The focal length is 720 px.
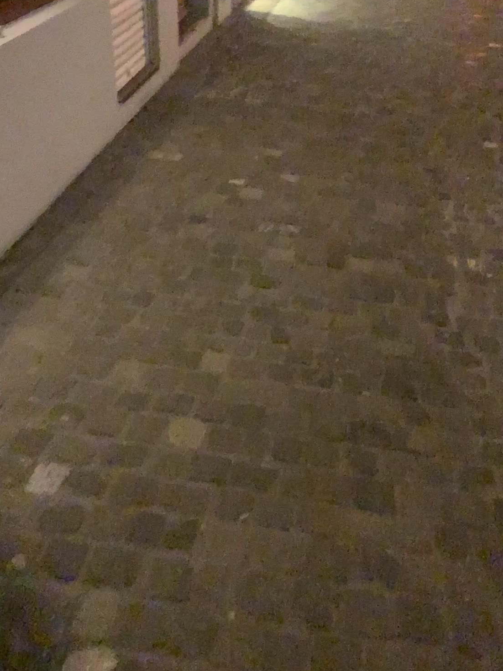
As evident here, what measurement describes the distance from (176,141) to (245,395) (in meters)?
1.97

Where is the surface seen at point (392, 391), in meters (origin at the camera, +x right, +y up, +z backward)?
(0.40, -0.16, -2.03)

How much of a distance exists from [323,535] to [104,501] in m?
0.49

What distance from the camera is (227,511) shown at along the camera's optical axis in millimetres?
1617

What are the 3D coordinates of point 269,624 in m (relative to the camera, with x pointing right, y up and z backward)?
(0.03, -0.55, -1.40)

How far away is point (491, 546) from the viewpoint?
159cm

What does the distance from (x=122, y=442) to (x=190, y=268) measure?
0.90 metres

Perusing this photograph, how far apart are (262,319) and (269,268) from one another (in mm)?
337

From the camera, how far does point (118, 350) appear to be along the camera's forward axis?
82.0 inches

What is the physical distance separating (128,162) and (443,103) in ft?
7.03

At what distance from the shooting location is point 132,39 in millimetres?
3663

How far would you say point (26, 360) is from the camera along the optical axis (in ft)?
6.62

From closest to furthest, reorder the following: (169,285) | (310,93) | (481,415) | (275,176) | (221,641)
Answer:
(221,641)
(481,415)
(169,285)
(275,176)
(310,93)

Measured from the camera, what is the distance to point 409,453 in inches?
71.7

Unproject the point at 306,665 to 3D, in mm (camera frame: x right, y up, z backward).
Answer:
(101, -603, -1337)

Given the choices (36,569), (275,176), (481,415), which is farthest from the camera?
(275,176)

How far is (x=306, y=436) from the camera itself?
72.5 inches

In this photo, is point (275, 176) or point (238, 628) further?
point (275, 176)

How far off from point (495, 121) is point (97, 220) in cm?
256

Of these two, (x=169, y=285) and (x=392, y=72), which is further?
(x=392, y=72)

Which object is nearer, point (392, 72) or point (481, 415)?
point (481, 415)

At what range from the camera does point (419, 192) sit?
3.22 meters

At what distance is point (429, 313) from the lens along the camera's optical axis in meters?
2.39
